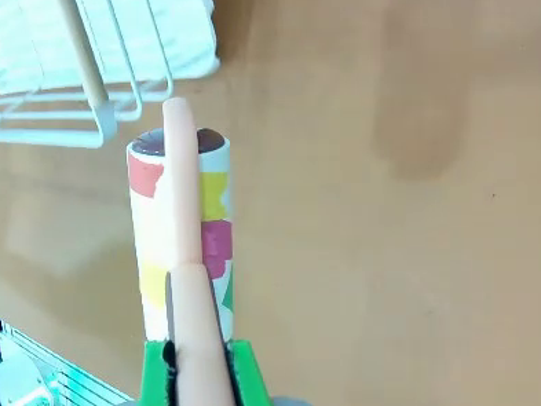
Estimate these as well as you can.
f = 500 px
[request] Give the depth of the surface at (204, 90) relative to the camera. Roughly is fine.
[reply] 44cm
[request] Any table in view? (yes/no)
[reply] yes
